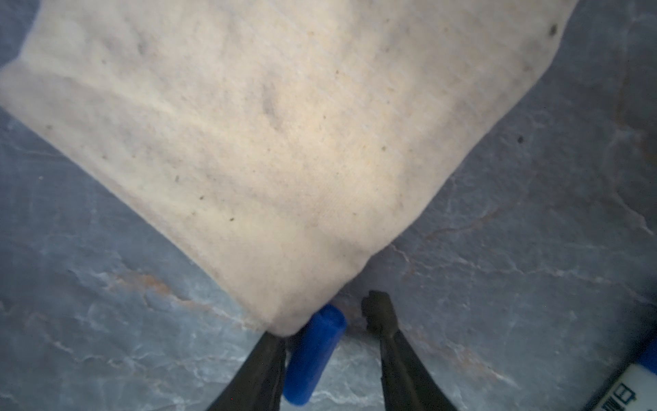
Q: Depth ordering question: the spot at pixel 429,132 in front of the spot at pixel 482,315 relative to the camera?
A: yes
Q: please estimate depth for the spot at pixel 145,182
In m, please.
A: about 0.079 metres
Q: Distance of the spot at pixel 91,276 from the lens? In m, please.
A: about 0.094 metres
